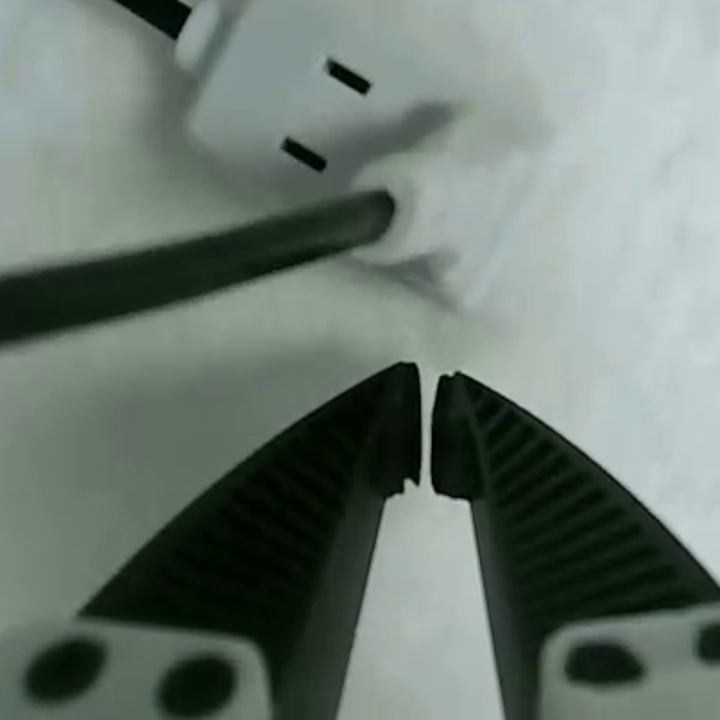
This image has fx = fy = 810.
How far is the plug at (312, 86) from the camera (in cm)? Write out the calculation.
Actual size ≈ 2.8 cm
Opposite edges: (262, 178), (350, 18)
Size in pixels = √((350 − 262)² + (178 − 18)²) = 183 px
Depth = focal length × actual size / size in pixels = 810 × 2.8 / 183 = 12.4 cm
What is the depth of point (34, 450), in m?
0.135
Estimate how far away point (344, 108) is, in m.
0.124
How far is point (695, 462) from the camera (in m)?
0.132
